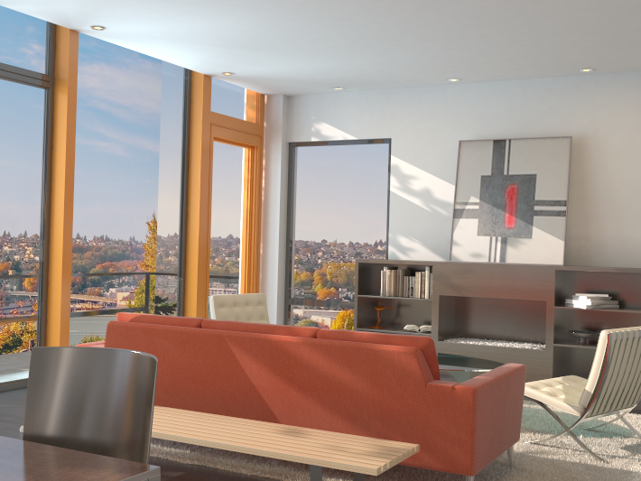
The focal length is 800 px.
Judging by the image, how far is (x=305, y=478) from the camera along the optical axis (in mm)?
4346

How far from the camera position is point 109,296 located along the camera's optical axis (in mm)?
7880

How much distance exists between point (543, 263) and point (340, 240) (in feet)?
8.46

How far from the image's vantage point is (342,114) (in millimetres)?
9604

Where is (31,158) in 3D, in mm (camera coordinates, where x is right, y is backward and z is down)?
(-2512, -6989, -714)

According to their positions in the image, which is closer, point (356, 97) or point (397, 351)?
point (397, 351)

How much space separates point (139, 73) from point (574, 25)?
427cm

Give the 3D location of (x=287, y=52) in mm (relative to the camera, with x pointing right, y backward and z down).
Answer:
(-317, -7714, -1810)

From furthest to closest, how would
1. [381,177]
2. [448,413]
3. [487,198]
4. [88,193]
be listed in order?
[381,177] → [487,198] → [88,193] → [448,413]

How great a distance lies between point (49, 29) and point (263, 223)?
12.3 feet

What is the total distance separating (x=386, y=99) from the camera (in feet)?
30.6

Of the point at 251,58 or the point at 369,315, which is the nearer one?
the point at 251,58

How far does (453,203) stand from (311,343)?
4770 mm

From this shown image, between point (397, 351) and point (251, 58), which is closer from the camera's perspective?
point (397, 351)

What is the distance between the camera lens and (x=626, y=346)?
16.3 feet

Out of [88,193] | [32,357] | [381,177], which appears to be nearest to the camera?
[32,357]

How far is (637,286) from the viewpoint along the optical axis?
7.84 m

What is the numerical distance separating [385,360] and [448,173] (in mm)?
5244

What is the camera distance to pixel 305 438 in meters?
3.89

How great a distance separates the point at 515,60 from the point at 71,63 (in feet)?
13.6

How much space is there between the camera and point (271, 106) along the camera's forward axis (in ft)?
32.6

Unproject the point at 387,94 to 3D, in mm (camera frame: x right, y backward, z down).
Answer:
(786, -9328, -1708)

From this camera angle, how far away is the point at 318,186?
9829 mm
